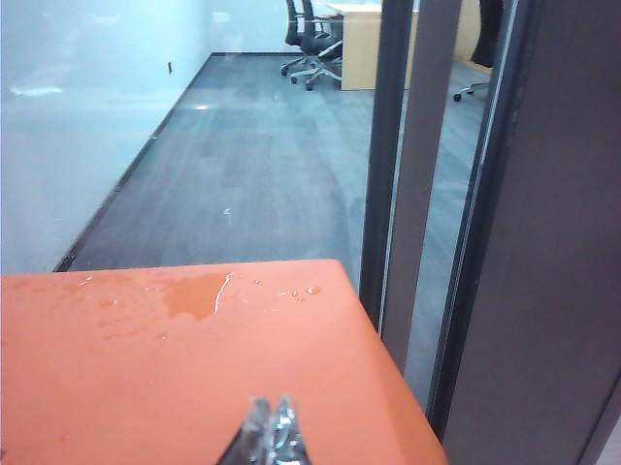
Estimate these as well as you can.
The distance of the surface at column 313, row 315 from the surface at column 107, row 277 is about 9.4 in.
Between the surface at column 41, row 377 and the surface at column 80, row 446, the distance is 3.5 in.
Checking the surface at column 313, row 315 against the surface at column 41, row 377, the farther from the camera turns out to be the surface at column 313, row 315.
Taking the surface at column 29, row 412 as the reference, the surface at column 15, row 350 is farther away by 2.3 in.
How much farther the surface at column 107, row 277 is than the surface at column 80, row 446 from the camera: 7.2 in.
